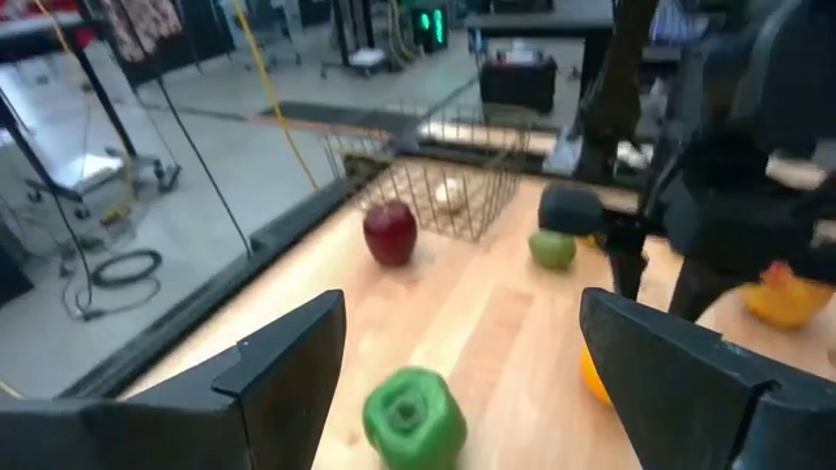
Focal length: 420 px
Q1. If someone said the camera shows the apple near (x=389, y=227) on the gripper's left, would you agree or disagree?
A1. agree

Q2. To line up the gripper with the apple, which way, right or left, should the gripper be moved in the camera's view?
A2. left

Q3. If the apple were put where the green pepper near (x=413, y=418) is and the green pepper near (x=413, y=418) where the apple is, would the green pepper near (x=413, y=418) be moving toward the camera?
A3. no

